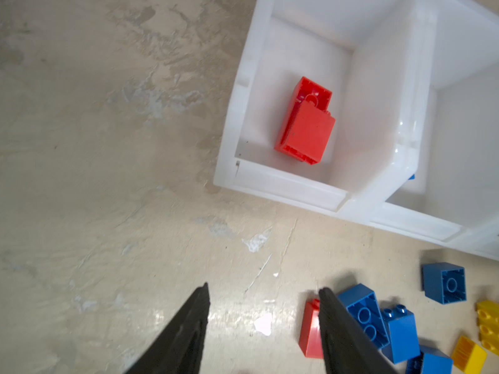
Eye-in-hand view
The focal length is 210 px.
1. To come at the blue brick @ <444, 283> from its side facing the gripper, should you approach it from its left or right, in the camera's view?
Left
2. Should a centred tool travel away from or towards the right side of the frame to grab the blue brick @ <444, 283>?
Towards
